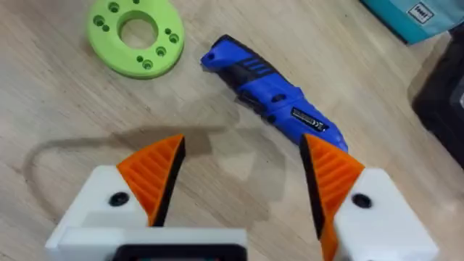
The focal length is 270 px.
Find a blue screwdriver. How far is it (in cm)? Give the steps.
Pixel: (267, 94)
Edges: (262, 118), (291, 83)
Apparent size = √((291 − 262)² + (118 − 83)²) = 45 px
True size ≈ 5.0 cm
Depth = focal length × true size / apparent size = 270 × 5.0 / 45 = 30.0 cm
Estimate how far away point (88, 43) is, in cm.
26.1
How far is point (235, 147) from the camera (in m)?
0.311
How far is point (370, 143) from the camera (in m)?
0.376
